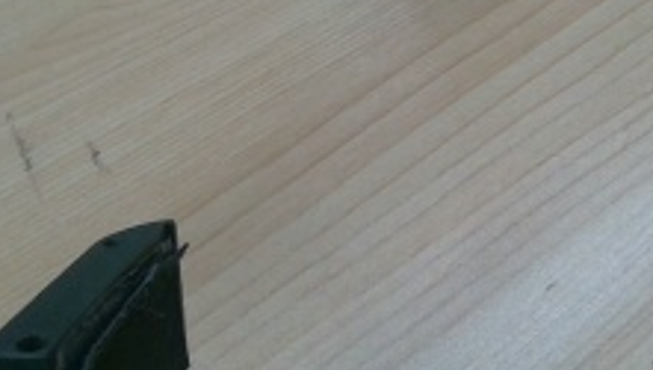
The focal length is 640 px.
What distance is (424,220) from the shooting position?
17.9cm

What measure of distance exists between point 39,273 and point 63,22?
105 millimetres

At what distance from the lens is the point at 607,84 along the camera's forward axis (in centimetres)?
19.0

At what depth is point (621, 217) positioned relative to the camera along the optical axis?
0.168 m

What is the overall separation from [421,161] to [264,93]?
0.059 m

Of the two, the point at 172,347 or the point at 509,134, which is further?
the point at 509,134

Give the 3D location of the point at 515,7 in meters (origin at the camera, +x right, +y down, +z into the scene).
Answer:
(0.063, -0.058, 0.212)

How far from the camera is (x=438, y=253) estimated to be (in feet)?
0.568

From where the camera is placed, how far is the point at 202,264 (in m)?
0.186

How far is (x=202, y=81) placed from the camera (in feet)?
0.729

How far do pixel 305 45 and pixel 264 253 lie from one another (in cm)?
7.7

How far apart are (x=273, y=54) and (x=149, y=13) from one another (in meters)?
0.056

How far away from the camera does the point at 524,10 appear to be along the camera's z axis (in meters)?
0.211

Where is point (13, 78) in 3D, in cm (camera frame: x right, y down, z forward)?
(-11.4, -3.8, 24.0)

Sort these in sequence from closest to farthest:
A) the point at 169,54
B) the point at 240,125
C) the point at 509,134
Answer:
the point at 509,134 < the point at 240,125 < the point at 169,54

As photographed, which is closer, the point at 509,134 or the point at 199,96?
the point at 509,134

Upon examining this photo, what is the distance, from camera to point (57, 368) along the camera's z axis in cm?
6.2

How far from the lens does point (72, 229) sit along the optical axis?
0.659 feet

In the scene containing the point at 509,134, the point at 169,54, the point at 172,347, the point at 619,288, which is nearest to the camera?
the point at 172,347

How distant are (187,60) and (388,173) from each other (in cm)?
8.7

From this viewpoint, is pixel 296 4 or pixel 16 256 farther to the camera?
pixel 296 4

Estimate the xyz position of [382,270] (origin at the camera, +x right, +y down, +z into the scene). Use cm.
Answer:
(1.5, 2.3, 17.4)

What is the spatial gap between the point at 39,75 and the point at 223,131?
8.0cm
